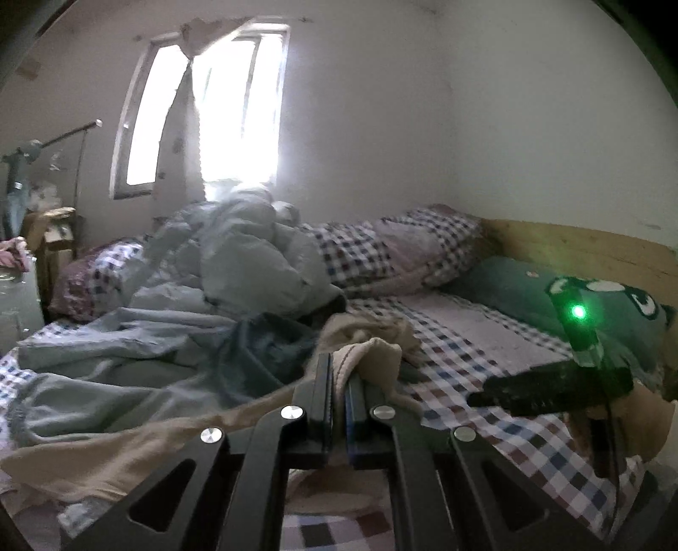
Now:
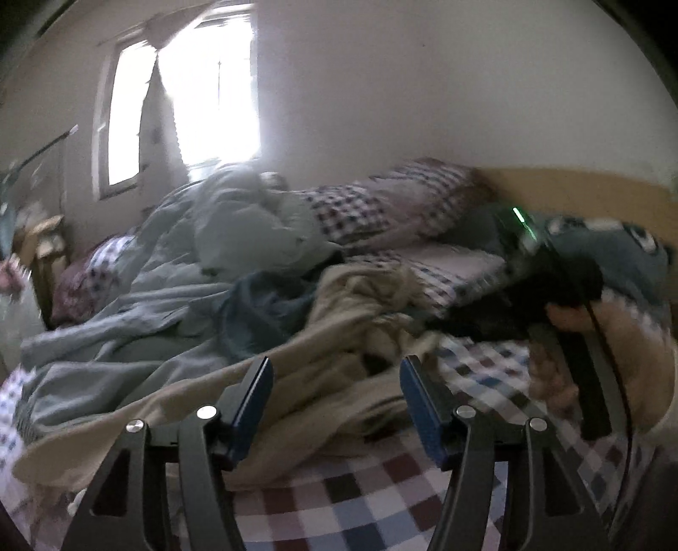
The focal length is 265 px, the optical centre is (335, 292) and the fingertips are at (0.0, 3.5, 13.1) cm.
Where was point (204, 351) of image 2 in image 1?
[198, 384]
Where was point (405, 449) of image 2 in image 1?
[379, 508]
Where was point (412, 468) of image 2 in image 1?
[382, 525]
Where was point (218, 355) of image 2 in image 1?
[212, 390]
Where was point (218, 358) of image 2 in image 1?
[211, 394]
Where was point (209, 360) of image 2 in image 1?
[203, 395]
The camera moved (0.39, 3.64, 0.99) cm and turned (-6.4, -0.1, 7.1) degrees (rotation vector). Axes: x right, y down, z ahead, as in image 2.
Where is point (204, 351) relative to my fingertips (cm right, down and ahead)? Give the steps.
Same point in image 1: (198, 384)
Lens distortion: too large to triangulate
Depth by eye ≈ 30.4 cm
Right of the camera ≈ -16.8 cm
Down from the camera ≈ 7.6 cm
From the fingertips = (right, down, depth) - fingertips = (-16.8, 7.6, 30.4) - (0.0, 3.5, 13.1) = (-16.8, 4.1, 17.3) cm
Between the fingers? no
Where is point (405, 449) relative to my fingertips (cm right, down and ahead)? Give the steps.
Same point in image 1: (379, 508)
Lens distortion: too large to triangulate
Depth by eye ≈ 19.4 cm
Right of the camera ≈ 6.1 cm
Down from the camera ≈ 13.6 cm
From the fingertips = (right, down, depth) - fingertips = (6.1, 13.6, 19.4) - (0.0, 3.5, 13.1) = (6.1, 10.1, 6.3) cm
Between the fingers? no
